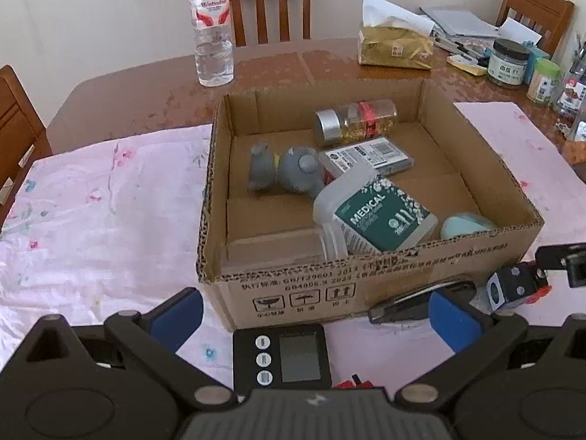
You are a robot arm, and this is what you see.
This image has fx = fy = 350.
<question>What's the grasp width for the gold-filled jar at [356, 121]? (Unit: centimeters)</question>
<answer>approximately 4.3 cm</answer>
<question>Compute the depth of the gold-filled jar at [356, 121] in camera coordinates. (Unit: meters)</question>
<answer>approximately 0.362 m</answer>
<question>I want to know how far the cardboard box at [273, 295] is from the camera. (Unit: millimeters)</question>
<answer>approximately 214 mm</answer>
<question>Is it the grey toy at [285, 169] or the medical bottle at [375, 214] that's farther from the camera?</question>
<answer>the grey toy</answer>
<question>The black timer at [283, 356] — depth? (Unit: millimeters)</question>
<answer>approximately 232 mm</answer>
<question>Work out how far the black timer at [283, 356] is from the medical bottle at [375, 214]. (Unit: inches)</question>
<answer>approximately 4.8 in</answer>
